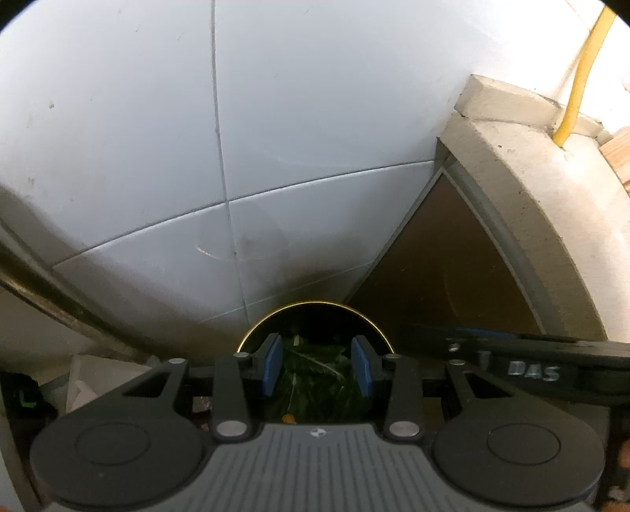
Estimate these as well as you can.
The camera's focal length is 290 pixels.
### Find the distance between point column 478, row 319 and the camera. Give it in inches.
Around 12.1 inches.

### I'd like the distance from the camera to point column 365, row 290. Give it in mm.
Around 564 millimeters.

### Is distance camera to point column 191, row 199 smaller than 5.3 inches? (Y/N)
N.

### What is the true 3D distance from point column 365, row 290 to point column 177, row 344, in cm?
Around 36.3 centimeters.

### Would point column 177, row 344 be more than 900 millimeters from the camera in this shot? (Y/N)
N.

